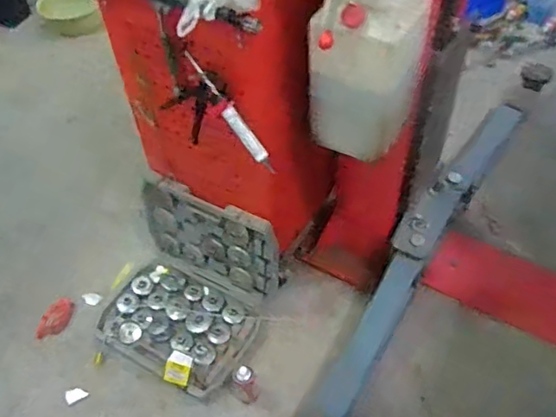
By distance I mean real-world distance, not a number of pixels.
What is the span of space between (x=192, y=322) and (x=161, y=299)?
152 mm

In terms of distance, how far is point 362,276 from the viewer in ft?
6.175

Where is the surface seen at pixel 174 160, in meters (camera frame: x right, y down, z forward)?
(-0.304, -0.141, 1.626)

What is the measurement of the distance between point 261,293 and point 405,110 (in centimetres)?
82.1

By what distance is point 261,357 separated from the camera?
1682 millimetres

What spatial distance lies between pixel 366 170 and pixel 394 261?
369 mm

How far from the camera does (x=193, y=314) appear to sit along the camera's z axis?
1771 mm

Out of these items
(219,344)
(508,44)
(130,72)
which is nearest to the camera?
(130,72)

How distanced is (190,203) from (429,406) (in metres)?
0.939

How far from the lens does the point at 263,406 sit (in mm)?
1570

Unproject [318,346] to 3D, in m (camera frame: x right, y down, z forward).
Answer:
(0.127, 0.436, 1.708)

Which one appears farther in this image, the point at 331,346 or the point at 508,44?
the point at 508,44

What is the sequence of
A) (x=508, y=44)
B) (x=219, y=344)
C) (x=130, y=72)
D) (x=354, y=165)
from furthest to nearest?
1. (x=508, y=44)
2. (x=354, y=165)
3. (x=219, y=344)
4. (x=130, y=72)

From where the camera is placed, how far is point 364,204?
1.884 m

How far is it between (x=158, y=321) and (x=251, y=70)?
85.8cm

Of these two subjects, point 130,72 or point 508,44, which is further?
point 508,44

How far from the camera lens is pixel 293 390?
159.6 cm

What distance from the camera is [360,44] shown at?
1.085 meters

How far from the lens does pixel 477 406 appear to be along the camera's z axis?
153.5 centimetres

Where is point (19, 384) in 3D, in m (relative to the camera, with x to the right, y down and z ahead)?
(-0.889, 0.603, 1.804)

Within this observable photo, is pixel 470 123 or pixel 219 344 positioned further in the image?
pixel 470 123

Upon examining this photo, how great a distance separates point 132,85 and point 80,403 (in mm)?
966

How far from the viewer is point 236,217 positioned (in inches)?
63.33
